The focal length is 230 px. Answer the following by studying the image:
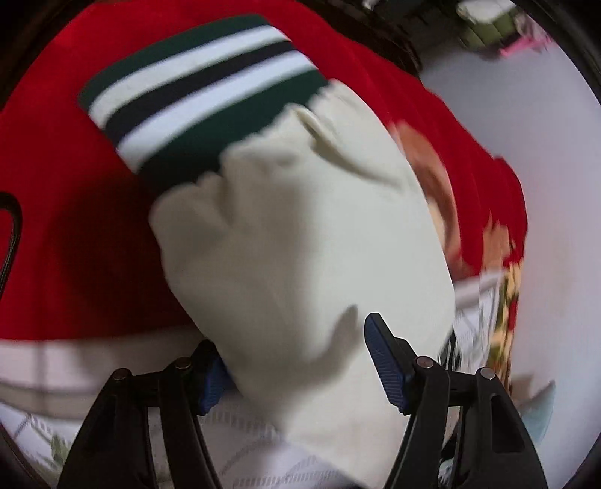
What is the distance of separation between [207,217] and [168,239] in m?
0.019

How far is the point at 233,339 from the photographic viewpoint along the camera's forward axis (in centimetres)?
9.0

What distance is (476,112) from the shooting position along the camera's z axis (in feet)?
2.314

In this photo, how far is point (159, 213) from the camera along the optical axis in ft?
0.266

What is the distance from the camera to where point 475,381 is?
58 millimetres

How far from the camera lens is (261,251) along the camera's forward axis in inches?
3.58

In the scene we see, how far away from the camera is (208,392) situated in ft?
0.216

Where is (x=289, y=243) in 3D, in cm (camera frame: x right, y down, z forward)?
(-0.5, -0.5, 9.5)

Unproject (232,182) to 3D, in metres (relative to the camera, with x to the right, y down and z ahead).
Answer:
(-0.028, -0.029, 0.087)

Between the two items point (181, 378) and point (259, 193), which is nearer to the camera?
point (181, 378)

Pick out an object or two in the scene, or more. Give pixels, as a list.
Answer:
- red blanket [94, 226]

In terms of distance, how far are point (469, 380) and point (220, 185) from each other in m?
0.126

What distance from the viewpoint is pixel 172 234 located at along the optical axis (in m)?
0.082

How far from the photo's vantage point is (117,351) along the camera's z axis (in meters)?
0.083

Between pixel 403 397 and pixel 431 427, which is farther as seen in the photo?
pixel 403 397

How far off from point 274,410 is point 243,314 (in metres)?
0.057

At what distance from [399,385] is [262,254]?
0.238ft

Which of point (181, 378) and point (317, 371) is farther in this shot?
point (317, 371)
